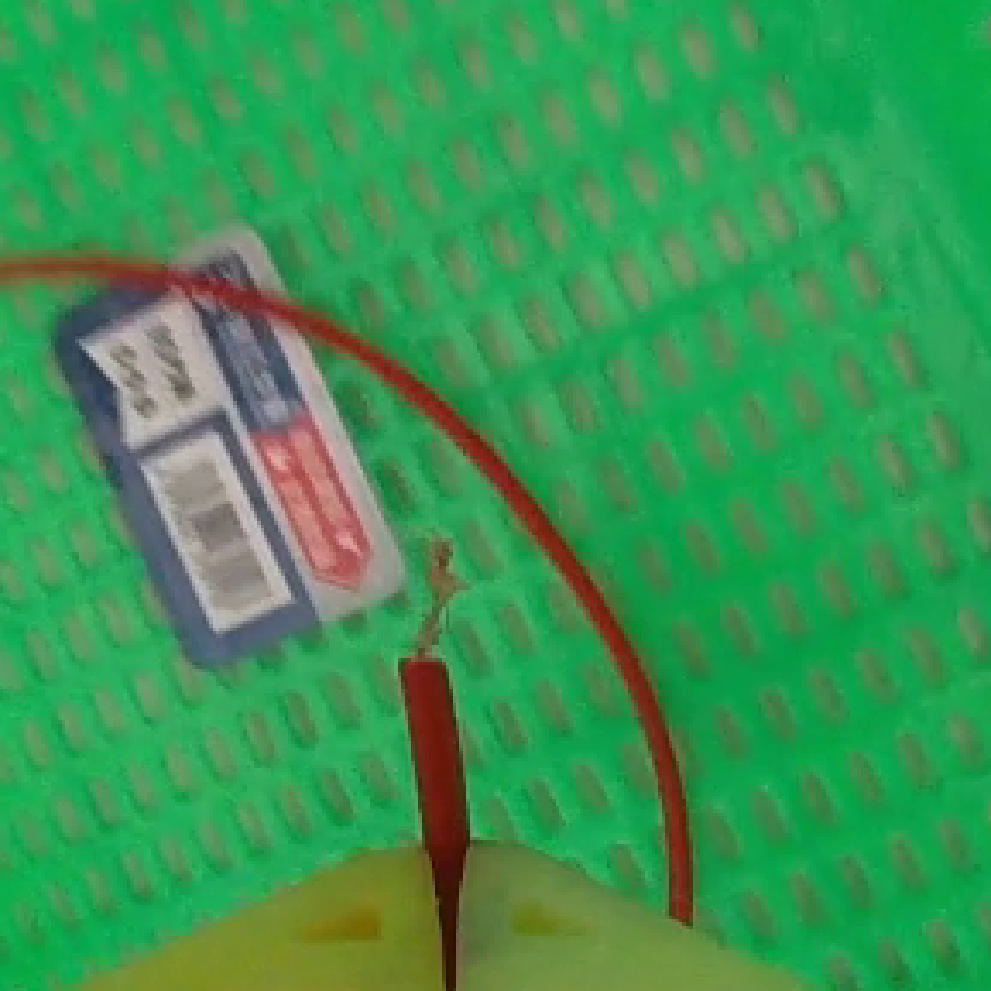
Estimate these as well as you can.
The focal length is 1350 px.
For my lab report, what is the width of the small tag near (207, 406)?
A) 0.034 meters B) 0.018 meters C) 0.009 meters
A
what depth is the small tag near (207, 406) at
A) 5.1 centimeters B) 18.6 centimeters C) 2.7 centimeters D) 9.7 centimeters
B
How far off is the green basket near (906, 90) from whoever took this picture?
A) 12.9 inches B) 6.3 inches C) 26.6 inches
B
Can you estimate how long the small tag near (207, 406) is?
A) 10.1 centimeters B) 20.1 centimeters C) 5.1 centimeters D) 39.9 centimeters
C
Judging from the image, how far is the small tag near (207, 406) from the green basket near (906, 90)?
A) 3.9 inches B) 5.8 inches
A
